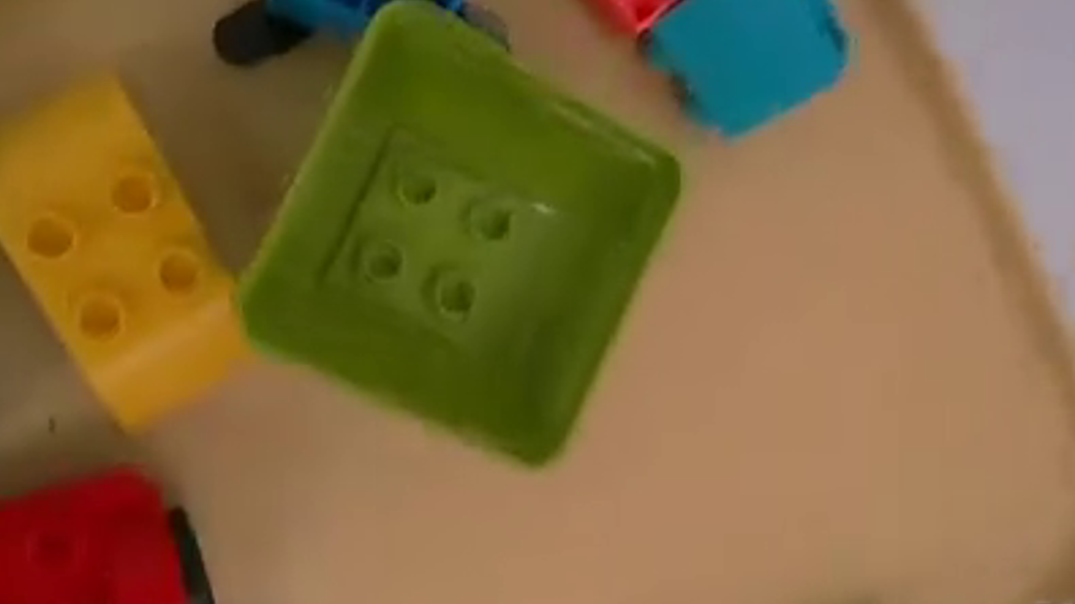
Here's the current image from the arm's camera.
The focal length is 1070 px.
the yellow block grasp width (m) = 0.031
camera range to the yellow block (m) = 0.192
